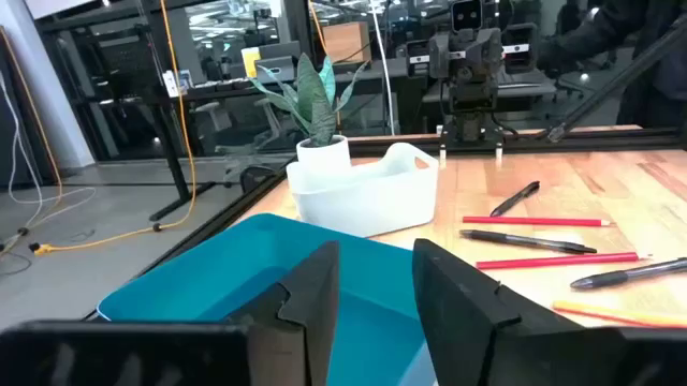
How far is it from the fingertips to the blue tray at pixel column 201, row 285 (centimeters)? ~31.1 cm
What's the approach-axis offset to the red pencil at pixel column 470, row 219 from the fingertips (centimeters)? ~32.9 cm
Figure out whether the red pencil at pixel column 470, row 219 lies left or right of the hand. Right
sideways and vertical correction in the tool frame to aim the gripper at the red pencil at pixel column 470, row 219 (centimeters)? Right: 15.4 cm, then down: 13.2 cm
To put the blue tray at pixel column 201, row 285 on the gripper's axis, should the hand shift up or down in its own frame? Down
